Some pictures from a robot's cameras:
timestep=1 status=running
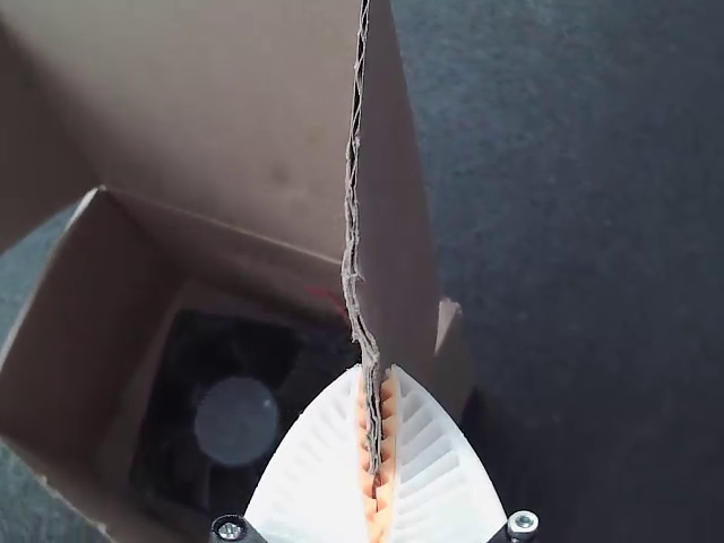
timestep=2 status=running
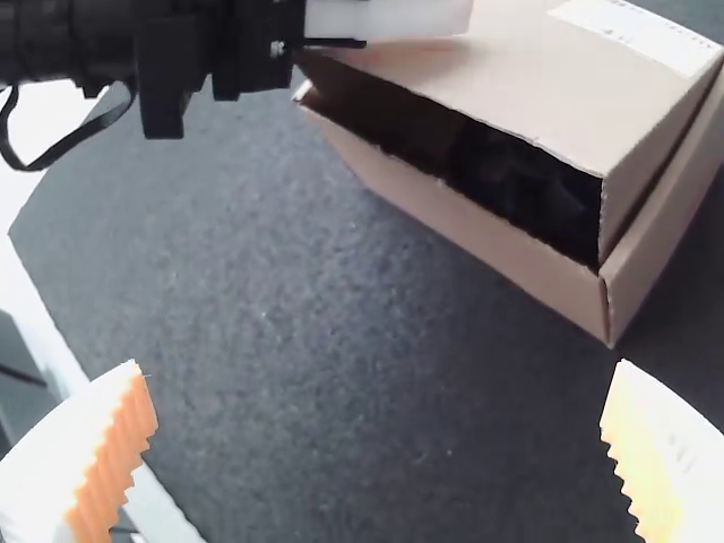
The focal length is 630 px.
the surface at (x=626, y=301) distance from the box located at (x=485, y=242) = 7.1cm.
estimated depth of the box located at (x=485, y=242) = 27.6cm.
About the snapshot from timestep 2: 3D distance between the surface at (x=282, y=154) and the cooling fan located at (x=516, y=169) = 15.8cm.
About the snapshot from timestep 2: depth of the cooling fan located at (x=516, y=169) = 30.9cm.
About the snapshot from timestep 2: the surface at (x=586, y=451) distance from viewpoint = 26.0cm.
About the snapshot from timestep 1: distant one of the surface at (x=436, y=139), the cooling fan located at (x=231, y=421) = The surface at (x=436, y=139).
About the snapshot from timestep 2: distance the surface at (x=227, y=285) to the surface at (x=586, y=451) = 22.9cm.
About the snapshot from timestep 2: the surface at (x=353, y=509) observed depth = 29.2cm.
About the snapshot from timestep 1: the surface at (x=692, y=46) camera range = 32.3cm.
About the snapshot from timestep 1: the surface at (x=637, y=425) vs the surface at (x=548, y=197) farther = The surface at (x=548, y=197).
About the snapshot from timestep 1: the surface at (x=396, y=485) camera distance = 11.3cm.
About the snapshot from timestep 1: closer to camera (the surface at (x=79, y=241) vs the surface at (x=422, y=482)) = The surface at (x=422, y=482).
